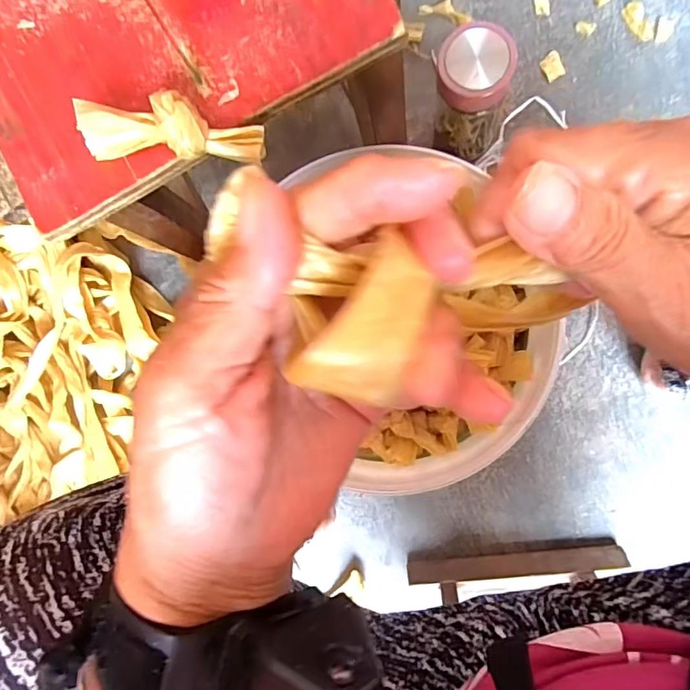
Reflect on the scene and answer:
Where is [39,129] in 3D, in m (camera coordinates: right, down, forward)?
(-0.127, -0.090, 0.214)

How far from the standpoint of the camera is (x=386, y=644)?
29.5cm

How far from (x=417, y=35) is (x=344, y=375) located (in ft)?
2.105

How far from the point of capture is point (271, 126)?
2.067ft

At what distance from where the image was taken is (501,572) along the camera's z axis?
1.939 ft

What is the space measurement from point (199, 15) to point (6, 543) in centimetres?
24.2

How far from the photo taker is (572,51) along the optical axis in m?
0.608

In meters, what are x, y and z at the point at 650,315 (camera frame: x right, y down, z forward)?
(0.080, -0.008, 0.134)

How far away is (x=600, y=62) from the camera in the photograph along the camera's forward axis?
1.977 ft

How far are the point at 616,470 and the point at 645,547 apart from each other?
8.8 centimetres

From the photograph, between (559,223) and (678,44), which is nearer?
(559,223)

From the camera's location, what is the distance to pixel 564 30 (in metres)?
0.611

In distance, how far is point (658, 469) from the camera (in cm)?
58.8

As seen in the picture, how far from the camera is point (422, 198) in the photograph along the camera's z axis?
12.3 cm

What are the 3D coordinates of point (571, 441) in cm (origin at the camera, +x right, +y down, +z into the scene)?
(26.8, 11.4, 60.7)

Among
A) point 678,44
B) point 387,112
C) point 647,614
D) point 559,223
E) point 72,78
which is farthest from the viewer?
point 678,44

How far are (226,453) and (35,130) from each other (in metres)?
0.176

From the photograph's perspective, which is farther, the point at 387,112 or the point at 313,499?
the point at 387,112

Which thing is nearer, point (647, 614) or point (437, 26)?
point (647, 614)

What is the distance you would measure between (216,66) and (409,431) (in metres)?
0.299

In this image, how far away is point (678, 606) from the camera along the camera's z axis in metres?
0.278

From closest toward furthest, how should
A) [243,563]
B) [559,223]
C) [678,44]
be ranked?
1. [559,223]
2. [243,563]
3. [678,44]

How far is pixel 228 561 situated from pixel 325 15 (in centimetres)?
19.9
